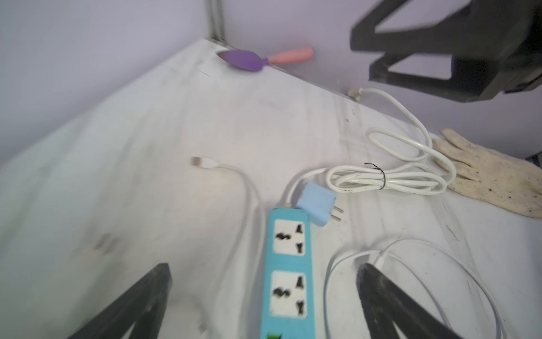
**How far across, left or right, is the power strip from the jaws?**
23 millimeters to the right

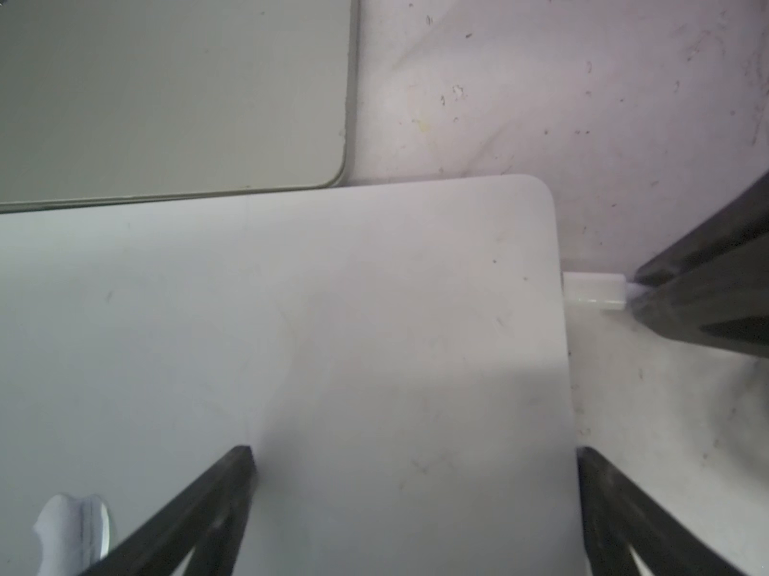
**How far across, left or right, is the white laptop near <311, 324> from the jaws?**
32 millimeters to the left

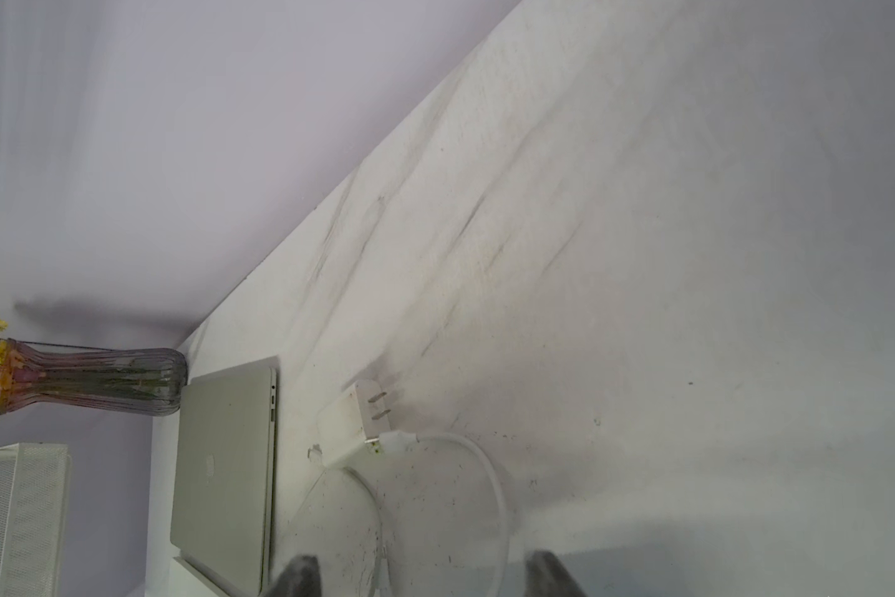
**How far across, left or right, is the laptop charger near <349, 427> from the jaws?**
54 millimeters to the left

